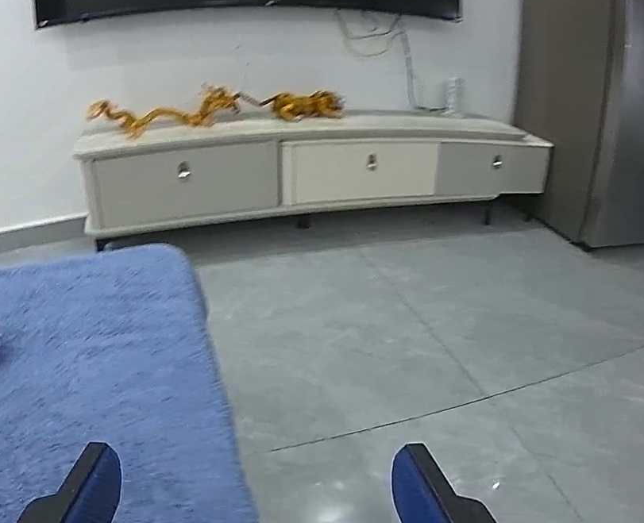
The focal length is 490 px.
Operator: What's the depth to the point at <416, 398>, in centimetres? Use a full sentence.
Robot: The point at <416, 398> appears at a camera distance of 104.1 centimetres.
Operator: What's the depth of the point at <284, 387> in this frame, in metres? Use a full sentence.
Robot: The point at <284, 387> sits 1.049 metres from the camera.
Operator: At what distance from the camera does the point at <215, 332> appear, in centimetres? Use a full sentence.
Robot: Seen from the camera, the point at <215, 332> lies at a depth of 121.9 centimetres.
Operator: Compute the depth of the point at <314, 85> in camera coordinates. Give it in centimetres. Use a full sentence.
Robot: The estimated depth of the point at <314, 85> from the camera is 177.8 centimetres.
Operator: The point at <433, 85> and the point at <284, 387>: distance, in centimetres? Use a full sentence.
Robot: The distance of the point at <433, 85> from the point at <284, 387> is about 148.1 centimetres.
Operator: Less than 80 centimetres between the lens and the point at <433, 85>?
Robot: No
